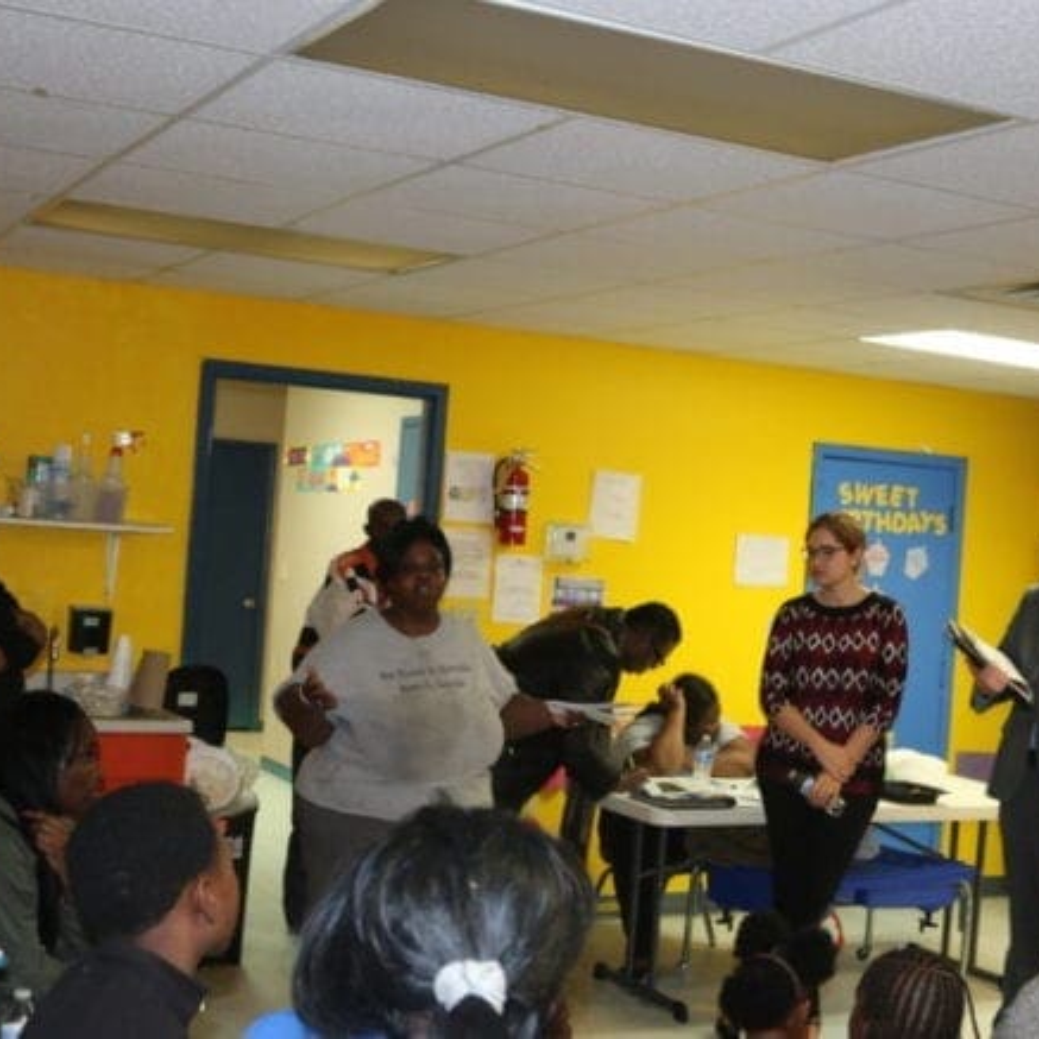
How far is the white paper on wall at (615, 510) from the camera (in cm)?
764.5
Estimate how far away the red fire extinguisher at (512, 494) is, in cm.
727.7
